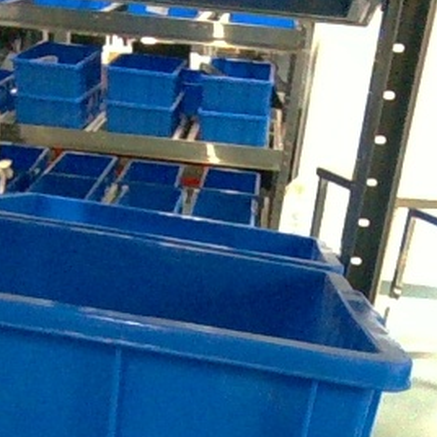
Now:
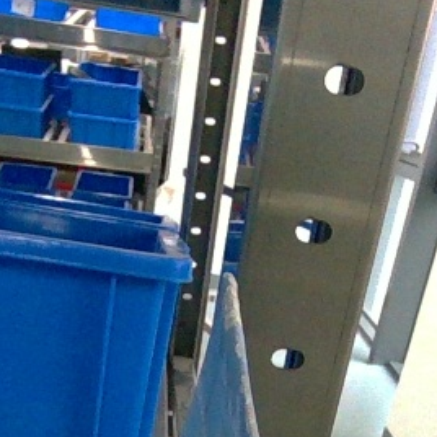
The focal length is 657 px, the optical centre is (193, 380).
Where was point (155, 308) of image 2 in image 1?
[359, 421]
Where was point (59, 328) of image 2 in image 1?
[241, 436]
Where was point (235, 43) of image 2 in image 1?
[419, 52]
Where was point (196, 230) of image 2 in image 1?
[360, 260]
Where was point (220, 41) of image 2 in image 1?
[398, 49]
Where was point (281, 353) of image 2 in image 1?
out of view
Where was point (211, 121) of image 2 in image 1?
[381, 139]
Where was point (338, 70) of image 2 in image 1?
out of view
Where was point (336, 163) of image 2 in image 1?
out of view
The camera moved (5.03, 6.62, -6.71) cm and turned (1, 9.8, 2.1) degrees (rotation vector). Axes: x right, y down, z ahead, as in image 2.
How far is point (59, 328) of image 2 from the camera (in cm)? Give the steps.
In image 1: (241, 436)
Lens distortion: small
With the camera's turn undone = (241, 436) rotated by (-1, -9.8, -2.1) degrees = (131, 448)
Disparity in y = 448 − 328 = 120 px
Pixels from centre = 448 − 380 = 68 px
Depth = (focal length × move down − pixels from centre × move ahead) / disparity = (657 × 6.62 − 68 × (-6.71)) / 120 = (4349.34 − (-456.28)) / 120 = 4805.62 / 120 = 40.0 cm
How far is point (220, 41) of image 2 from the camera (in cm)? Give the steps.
In image 1: (398, 49)
Lens distortion: small
With the camera's turn undone = (398, 49) rotated by (-1, -9.8, -2.1) degrees = (267, 70)
Disparity in x = 267 − 220 = 47 px
Pixels from centre = 267 − 193 = 74 px
Depth = (focal length × move right − pixels from centre × move ahead) / disparity = (657 × 5.03 − 74 × (-6.71)) / 47 = (3304.71 − (-496.54)) / 47 = 3801.25 / 47 = 80.9 cm
